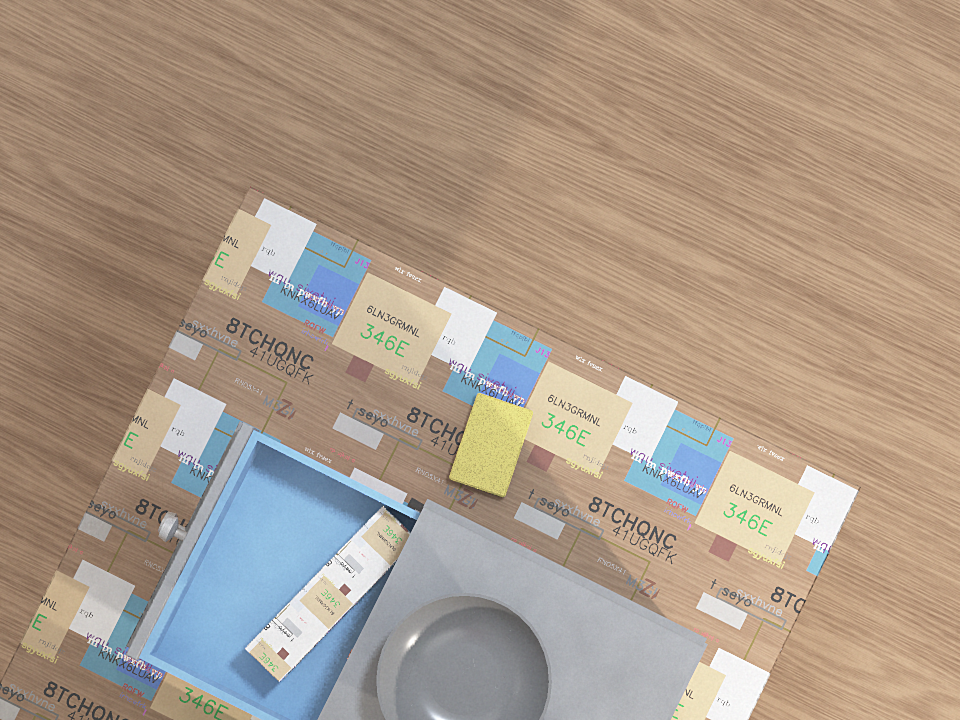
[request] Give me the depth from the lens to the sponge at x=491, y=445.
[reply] Approximately 10.8 ft.
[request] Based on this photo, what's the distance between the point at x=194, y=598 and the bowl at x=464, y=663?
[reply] Approximately 1.0 ft.
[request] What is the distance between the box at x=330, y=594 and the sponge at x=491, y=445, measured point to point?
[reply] Approximately 1.5 ft.
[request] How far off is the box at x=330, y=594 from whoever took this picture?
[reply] Approximately 9.5 ft.
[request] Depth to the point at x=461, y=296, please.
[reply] Approximately 11.0 ft.
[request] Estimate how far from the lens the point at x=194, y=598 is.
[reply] Approximately 9.6 ft.
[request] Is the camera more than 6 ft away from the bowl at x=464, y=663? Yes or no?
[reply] Yes.
